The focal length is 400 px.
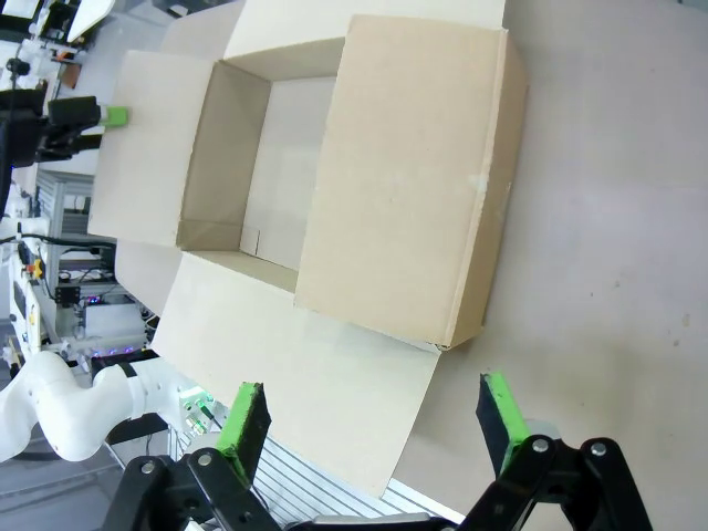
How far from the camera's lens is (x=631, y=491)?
2.81 inches

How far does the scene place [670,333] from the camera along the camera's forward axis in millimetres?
257

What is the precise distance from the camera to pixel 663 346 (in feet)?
0.859

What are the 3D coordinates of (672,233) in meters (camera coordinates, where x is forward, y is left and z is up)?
(0.255, -0.267, 0.036)

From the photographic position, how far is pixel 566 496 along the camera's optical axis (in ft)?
0.291

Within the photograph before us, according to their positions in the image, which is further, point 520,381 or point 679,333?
point 520,381

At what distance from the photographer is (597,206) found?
298 mm

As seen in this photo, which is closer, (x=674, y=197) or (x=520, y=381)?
(x=674, y=197)

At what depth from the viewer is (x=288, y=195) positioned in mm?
491

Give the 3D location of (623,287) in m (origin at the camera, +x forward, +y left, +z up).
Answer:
(0.287, -0.233, -0.008)

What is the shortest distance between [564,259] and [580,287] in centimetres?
2.8

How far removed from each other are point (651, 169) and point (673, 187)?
0.082 feet

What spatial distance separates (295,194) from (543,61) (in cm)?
32.0

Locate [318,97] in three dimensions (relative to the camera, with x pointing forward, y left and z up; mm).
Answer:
(463, 37, 222)

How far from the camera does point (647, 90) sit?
0.833 ft

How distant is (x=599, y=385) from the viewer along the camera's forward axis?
0.986 feet

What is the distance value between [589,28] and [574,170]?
0.147 metres

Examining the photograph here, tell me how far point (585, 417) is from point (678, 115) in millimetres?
281

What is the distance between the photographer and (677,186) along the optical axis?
24.8cm

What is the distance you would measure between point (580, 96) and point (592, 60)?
4.1cm
